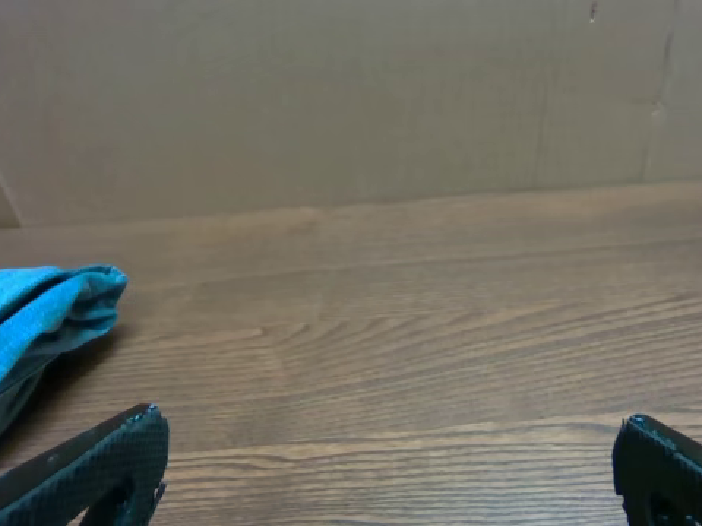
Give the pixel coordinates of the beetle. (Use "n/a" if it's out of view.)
n/a

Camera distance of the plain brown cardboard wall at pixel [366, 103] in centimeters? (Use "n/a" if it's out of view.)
about 56.6 centimeters

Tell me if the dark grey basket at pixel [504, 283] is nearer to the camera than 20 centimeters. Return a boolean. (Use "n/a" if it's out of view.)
n/a

